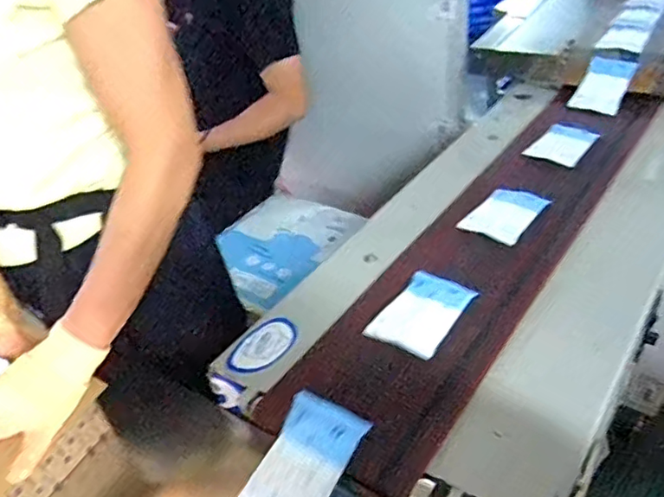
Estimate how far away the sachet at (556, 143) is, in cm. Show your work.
Endpoints: (522, 154), (599, 135)
Physical size: about 14.5 cm
Apparent size = sqrt((599 - 522)^2 + (154 - 135)^2) = 79 px
Focal length: about 570 px
Distance from the camera = focal length * physical size / apparent size = 570 * 14.5 / 79 = 104.6 cm
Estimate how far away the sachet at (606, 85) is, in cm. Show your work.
Endpoints: (566, 106), (637, 63)
Physical size: about 16.9 cm
Apparent size = sqrt((637 - 566)^2 + (106 - 63)^2) = 83 px
Distance from the camera = focal length * physical size / apparent size = 570 * 16.9 / 83 = 116.1 cm
